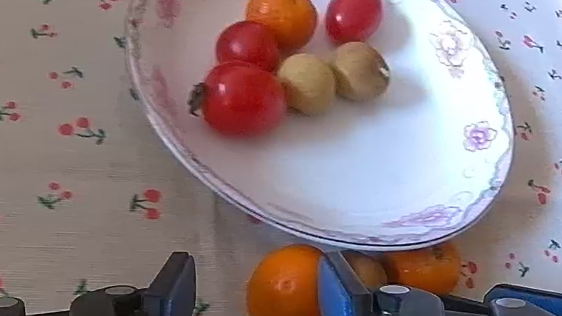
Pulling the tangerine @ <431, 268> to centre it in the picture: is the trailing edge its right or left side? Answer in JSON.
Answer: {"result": "right"}
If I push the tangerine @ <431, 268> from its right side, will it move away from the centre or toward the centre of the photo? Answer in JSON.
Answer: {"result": "toward the centre"}
